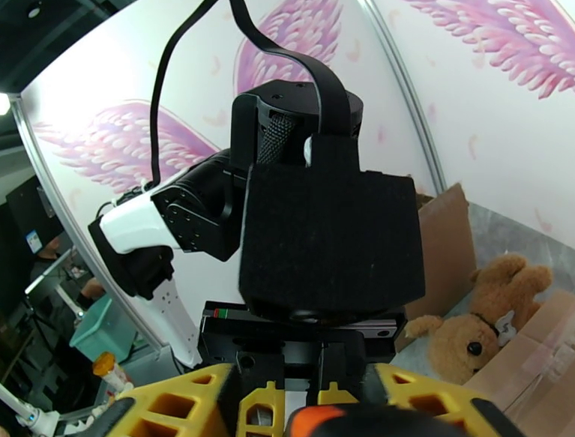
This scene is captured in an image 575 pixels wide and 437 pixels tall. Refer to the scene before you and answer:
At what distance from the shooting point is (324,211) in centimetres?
6.8

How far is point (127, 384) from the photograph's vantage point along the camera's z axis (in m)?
0.722

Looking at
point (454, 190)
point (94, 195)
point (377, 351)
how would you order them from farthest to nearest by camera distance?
point (94, 195), point (454, 190), point (377, 351)

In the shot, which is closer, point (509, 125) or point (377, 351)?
point (377, 351)

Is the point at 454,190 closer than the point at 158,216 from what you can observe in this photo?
No

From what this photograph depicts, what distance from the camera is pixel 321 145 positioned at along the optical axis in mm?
77

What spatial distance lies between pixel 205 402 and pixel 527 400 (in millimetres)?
280

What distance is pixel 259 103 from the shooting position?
15.2 centimetres

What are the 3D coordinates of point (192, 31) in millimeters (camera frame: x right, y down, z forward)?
(-253, -484, 688)

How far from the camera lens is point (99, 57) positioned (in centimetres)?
65.1

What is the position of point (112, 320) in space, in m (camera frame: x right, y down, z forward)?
(-0.583, 0.334, 0.883)

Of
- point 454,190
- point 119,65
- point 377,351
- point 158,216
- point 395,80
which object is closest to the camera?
point 377,351

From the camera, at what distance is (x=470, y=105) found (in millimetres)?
609

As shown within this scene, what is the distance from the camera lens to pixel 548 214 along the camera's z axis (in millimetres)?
495

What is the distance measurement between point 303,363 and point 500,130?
0.669 meters

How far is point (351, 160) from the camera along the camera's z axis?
0.244 feet

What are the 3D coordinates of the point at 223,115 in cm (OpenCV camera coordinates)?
(-16.5, -26.1, 76.4)

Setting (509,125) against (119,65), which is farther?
(119,65)

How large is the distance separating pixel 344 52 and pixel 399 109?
0.227m

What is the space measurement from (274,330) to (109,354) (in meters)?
0.862

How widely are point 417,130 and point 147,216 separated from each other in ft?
2.675

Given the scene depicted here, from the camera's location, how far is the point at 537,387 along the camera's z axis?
178mm
